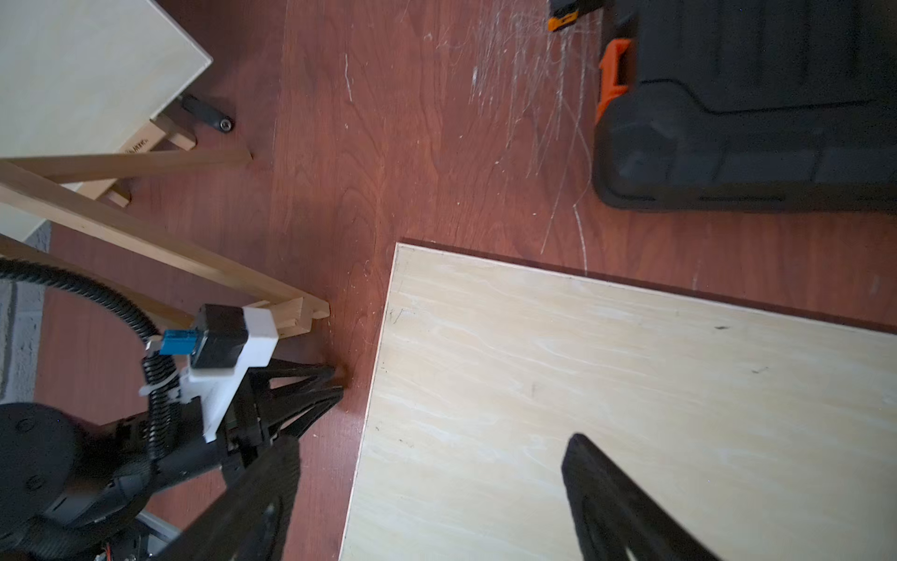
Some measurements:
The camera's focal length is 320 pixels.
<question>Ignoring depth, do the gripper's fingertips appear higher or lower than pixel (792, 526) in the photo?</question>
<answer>The gripper's fingertips are higher in the photo.</answer>
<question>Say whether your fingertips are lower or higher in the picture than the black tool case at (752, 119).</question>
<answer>The fingertips are lower in the picture.</answer>
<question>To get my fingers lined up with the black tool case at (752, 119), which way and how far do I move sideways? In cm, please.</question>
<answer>15.9 cm to the right or so.</answer>
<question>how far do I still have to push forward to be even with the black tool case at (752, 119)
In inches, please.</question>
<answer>Looks like 4.4 in.</answer>
